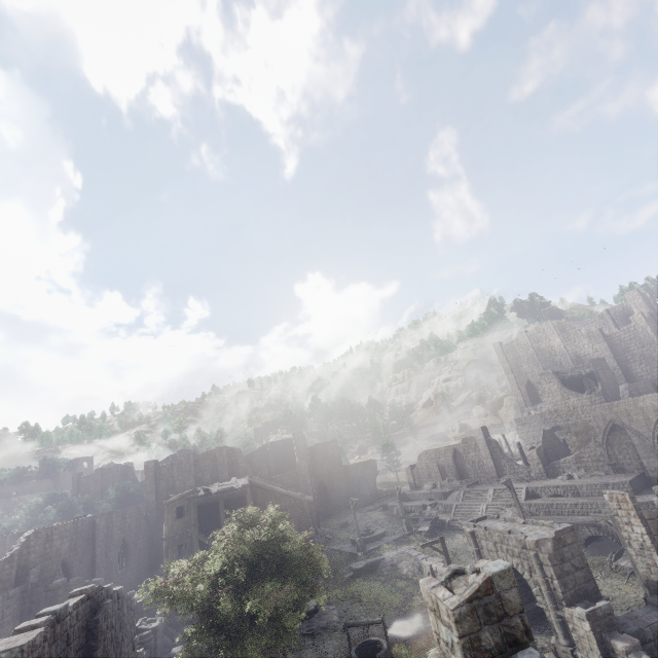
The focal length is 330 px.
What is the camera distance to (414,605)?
2172cm

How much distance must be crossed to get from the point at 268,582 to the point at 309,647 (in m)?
11.4

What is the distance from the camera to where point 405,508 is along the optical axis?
43.7m

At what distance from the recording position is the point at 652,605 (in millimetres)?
14609

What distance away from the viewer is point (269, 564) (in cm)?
1456

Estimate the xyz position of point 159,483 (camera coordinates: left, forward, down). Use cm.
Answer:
(2174, 4228, 1989)

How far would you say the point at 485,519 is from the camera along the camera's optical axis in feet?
68.5

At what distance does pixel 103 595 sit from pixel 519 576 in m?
21.4

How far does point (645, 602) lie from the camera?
1609cm

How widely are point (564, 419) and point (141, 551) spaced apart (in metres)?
53.6

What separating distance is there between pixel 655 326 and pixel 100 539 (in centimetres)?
7033

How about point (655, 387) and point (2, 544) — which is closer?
point (655, 387)

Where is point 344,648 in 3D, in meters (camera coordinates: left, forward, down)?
(-0.91, 18.88, 18.31)

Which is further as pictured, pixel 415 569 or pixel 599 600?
pixel 415 569

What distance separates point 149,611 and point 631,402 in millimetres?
42132

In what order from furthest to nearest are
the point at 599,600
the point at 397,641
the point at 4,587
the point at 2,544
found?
the point at 2,544, the point at 4,587, the point at 397,641, the point at 599,600

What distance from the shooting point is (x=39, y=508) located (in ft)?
245

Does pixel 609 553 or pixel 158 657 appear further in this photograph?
pixel 609 553

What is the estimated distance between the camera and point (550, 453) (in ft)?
121

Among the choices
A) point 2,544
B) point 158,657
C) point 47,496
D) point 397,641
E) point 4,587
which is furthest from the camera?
point 47,496

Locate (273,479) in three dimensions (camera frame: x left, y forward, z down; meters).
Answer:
(7.11, 42.50, 19.46)

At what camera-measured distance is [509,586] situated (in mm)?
5578

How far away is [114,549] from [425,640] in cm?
3160
